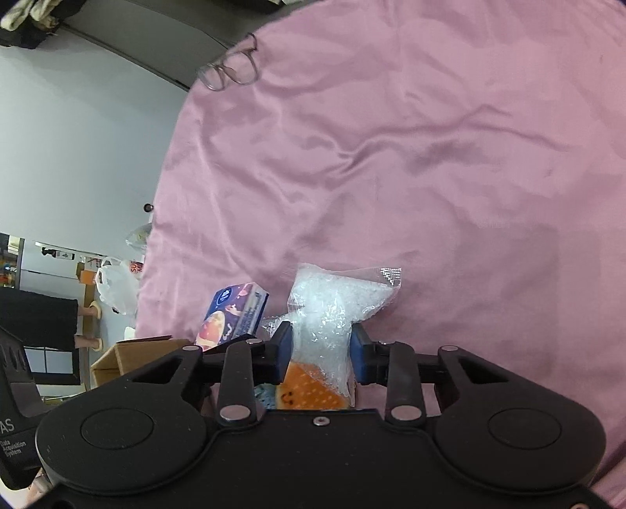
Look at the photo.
### how far apart the orange soft toy at (313, 391) and the spot at pixel (290, 180)
Tell me briefly.
Close to 0.173 m.

### What distance is the orange soft toy at (313, 391) from the camera at? Tell me briefly.
Looks like 0.174 m.

### depth of the spot at pixel (357, 210)
Answer in a sentence.
The spot at pixel (357, 210) sits about 0.210 m away.

